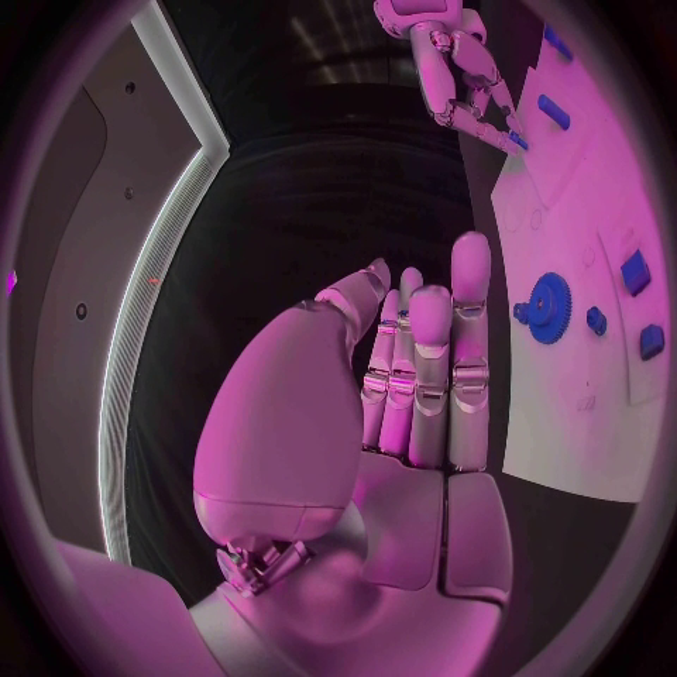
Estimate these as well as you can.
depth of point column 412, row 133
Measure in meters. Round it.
0.77 meters
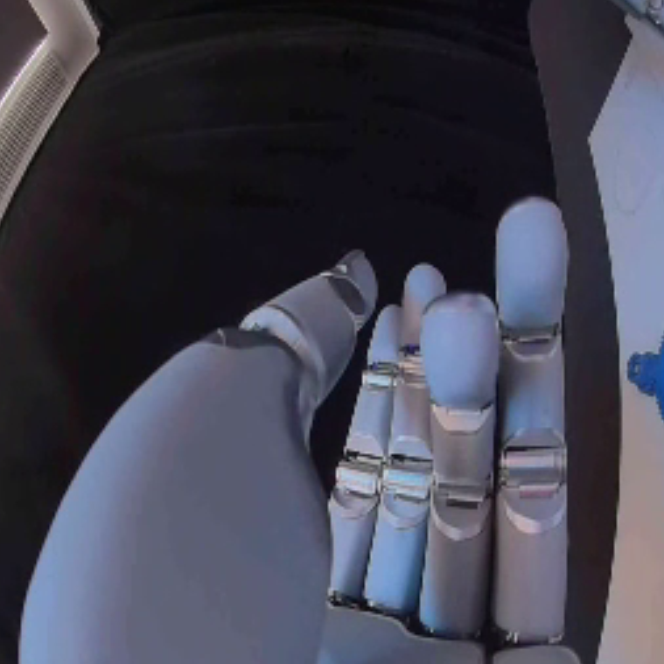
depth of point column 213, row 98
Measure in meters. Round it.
0.92 meters
